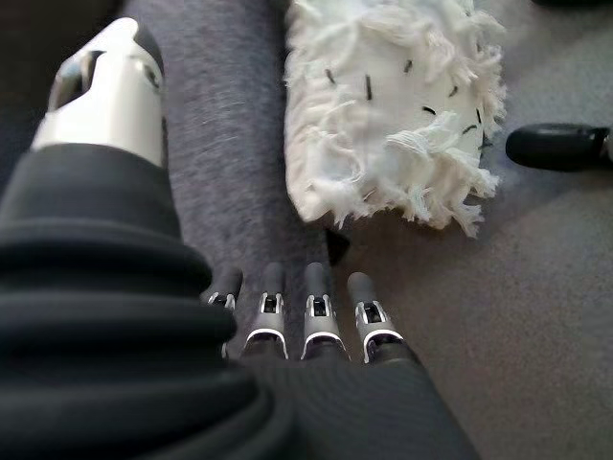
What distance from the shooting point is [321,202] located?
285mm

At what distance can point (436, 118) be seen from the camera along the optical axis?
32.9 centimetres

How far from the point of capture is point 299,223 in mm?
345

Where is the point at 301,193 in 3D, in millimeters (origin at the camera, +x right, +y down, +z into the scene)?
(16, -20, 292)

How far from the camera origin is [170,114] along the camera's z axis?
1.191 ft

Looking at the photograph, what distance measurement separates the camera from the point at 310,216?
29.1 centimetres

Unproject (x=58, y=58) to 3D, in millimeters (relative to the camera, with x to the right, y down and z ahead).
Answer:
(-426, -292, 578)

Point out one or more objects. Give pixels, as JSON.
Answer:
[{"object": "cushion", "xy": [392, 114]}]

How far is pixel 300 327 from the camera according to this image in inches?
13.19

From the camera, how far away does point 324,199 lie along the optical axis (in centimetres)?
28.4

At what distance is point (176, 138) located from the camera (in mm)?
357
